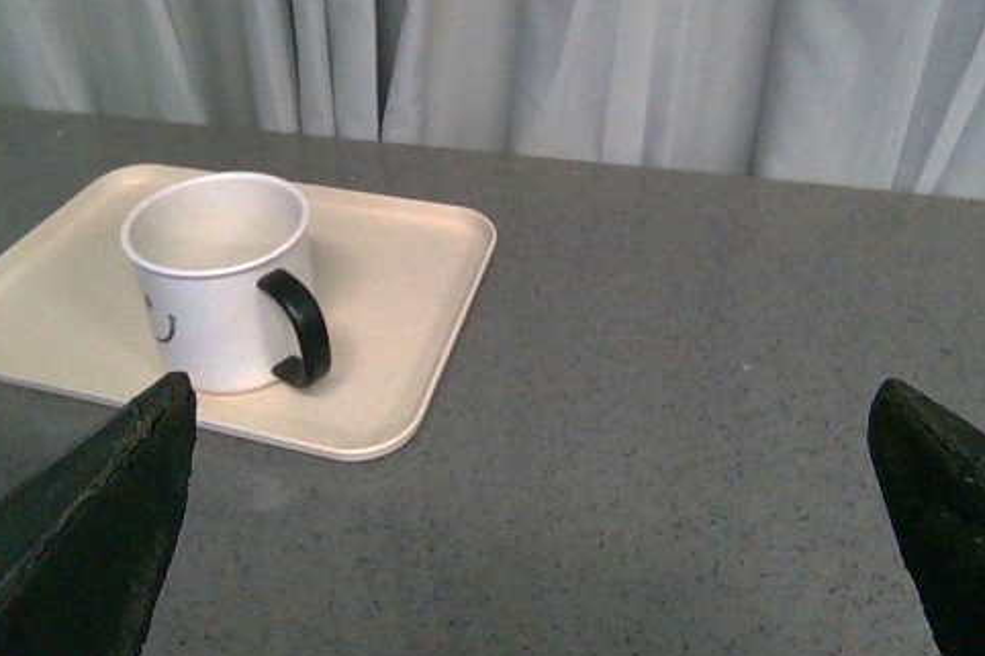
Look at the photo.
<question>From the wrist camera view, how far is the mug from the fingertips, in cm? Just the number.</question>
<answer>32.1</answer>
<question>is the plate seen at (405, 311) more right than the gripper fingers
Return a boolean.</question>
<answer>False</answer>
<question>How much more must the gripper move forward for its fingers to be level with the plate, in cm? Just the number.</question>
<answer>33.1</answer>
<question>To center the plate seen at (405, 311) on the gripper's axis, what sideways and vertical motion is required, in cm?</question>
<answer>left 4.7, down 23.2</answer>
